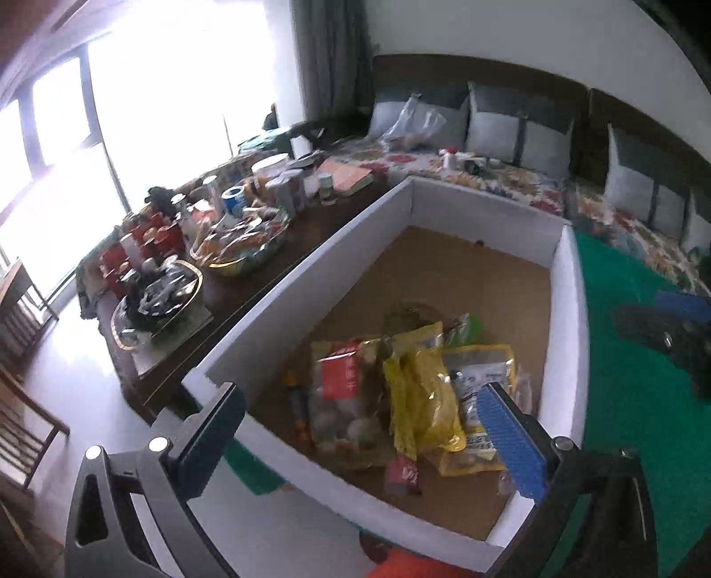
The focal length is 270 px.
**If I'm looking through this camera, how far away is point x=384, y=86?**
Approximately 124.4 cm.

**Distance from the red label near x=342, y=396 to point x=429, y=435?**
Approximately 9.1 cm.

**Where in the image do you see a white cardboard box, and how far from the camera (in centimetres)?**
x=311, y=262, 30.5 cm

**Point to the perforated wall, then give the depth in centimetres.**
I don't see any perforated wall in this image.

**Of point x=217, y=199 and point x=421, y=270, which one is farther from the camera?**
Point x=217, y=199.

